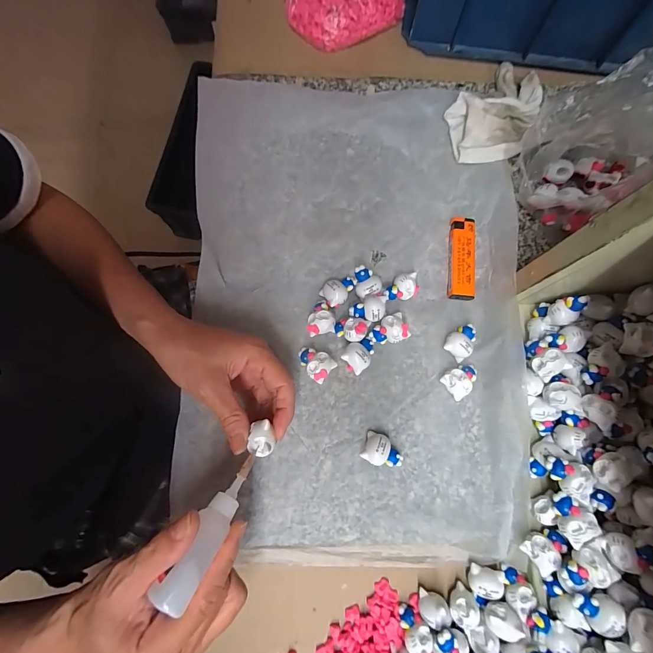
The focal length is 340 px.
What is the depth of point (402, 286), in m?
0.32
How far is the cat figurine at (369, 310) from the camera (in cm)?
32.3
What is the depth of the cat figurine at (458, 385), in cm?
31.4
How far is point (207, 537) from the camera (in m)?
0.21
